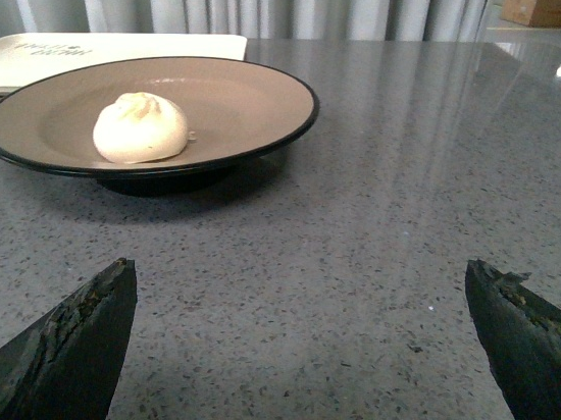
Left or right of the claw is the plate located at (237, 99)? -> left
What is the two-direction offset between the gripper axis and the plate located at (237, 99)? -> left: 2.6 cm and down: 4.0 cm
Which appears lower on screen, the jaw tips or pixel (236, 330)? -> pixel (236, 330)
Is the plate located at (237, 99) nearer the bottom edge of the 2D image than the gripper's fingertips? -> no
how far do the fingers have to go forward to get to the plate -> roughly 24.8 cm
